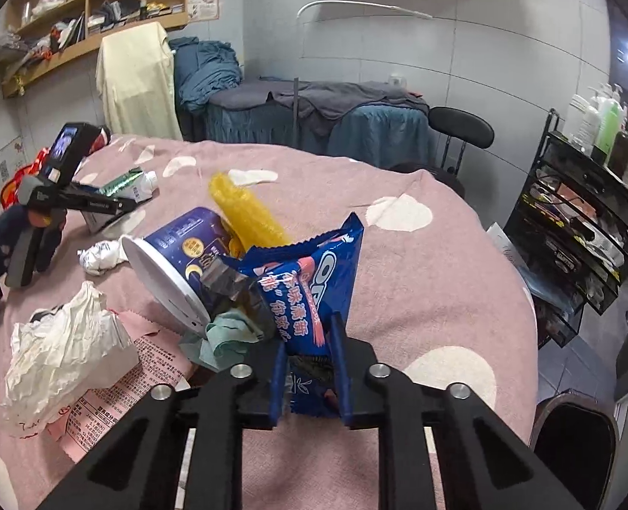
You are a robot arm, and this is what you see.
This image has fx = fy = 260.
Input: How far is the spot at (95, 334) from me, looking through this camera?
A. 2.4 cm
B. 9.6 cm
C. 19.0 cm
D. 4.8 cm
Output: B
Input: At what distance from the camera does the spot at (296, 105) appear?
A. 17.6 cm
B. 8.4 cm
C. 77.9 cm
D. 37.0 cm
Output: C
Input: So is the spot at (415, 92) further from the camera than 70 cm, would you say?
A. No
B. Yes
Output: B
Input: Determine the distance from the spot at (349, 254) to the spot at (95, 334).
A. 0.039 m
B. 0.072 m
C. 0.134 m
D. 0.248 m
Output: C
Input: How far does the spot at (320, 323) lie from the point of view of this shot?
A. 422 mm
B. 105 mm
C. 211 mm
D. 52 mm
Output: B
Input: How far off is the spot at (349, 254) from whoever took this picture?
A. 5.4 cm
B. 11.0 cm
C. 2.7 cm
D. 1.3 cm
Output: B
